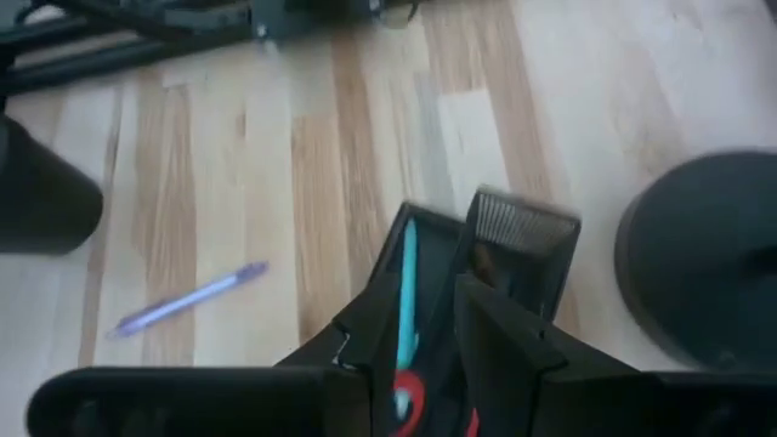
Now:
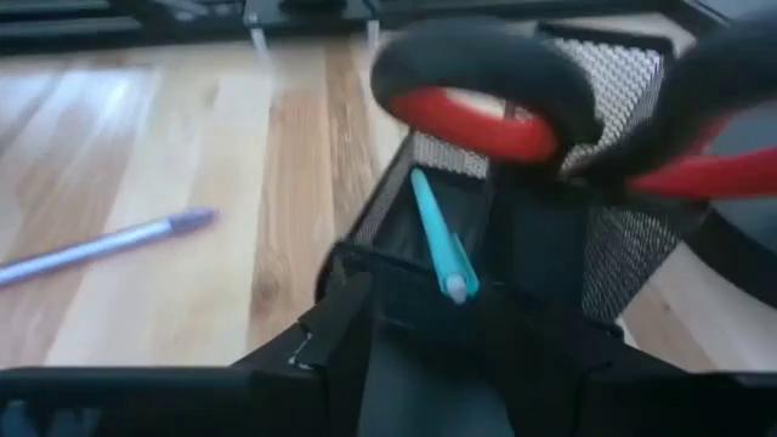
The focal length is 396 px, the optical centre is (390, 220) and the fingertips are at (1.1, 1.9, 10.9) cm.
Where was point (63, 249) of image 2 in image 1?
[181, 297]
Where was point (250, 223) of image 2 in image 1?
[291, 271]
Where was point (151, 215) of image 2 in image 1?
[223, 265]
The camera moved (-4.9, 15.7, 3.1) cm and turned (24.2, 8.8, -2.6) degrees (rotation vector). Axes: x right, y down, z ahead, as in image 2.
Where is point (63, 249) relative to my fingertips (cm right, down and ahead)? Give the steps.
Same point in image 1: (181, 297)
Lens distortion: small
Corrected for the turn = (181, 297) rotated by (-24.2, -8.8, 2.6) degrees = (29, 507)
Parallax in y = 507 - 249 = 258 px
Pixels from centre = 507 - 220 = 287 px
Depth = (focal length * move down - pixels from centre * move ahead) / parallax = (396 * 15.7 - 287 * 3.1) / 258 = (6217.2 - 889.7) / 258 = 5327.5 / 258 = 20.6 cm
Right of the camera: about -17.2 cm
Down from the camera: about 1.6 cm
From the fingertips = (right, down, depth) - fingertips = (-17.2, 1.6, 20.6) - (1.1, 1.9, 10.9) = (-18.3, -0.3, 9.7) cm
Would closing now pinch that exact spot? no
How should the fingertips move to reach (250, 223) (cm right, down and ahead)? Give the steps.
Same point in image 1: (291, 271)
Lens distortion: small
Corrected for the turn = (291, 271) rotated by (-24.2, -8.8, 2.6) degrees = (192, 465)
Parallax in y = 465 - 223 = 242 px
Pixels from centre = 465 - 220 = 245 px
Depth = (focal length * move down - pixels from centre * move ahead) / parallax = (396 * 15.7 - 245 * 3.1) / 242 = (6217.2 - 759.5) / 242 = 5457.7 / 242 = 22.6 cm
Right of the camera = (x - centre x) * depth / focal length = (250 - 390) * 22.6 / 396 = -8.0 cm
Down from the camera = (y - centre y) * depth / focal length = (223 - 220) * 22.6 / 396 = 0.2 cm
From the fingertips = (right, down, depth) - fingertips = (-8.0, 0.2, 22.6) - (1.1, 1.9, 10.9) = (-9.1, -1.7, 11.7) cm
Would closing now pinch that exact spot? no
